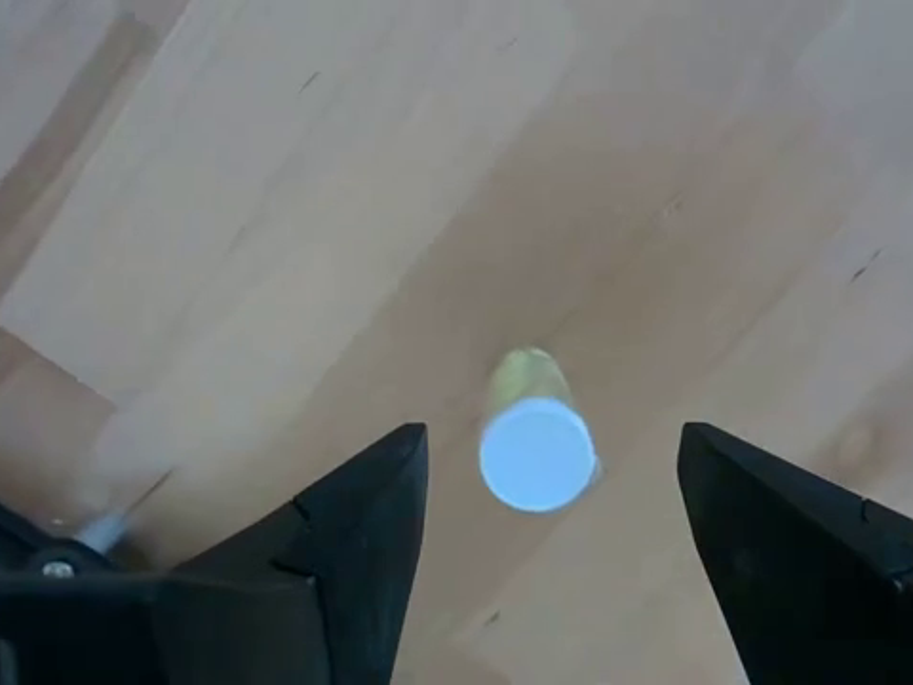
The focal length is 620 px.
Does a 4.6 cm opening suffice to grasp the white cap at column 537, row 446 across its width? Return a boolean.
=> true
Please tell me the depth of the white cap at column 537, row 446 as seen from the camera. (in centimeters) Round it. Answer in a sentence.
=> Along the camera's viewing axis, the white cap at column 537, row 446 is 14 cm out.
